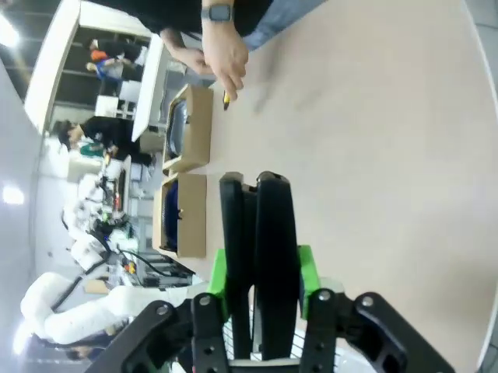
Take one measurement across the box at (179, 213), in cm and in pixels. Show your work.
True size ≈ 23.0 cm
Edges: (179, 257), (180, 174)
Size in pixels = sqrt((180 - 179)^2 + (257 - 174)^2) = 83 px
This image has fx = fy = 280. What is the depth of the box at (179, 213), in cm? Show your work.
Distance = focal length * true size / size in pixels = 280 * 23.0 / 83 = 77.6 cm
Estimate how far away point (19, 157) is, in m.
3.675
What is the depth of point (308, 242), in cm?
44.8
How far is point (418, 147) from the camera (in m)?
0.298
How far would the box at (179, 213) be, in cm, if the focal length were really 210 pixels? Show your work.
Distance = focal length * true size / size in pixels = 210 * 23.0 / 83 = 58.2 cm
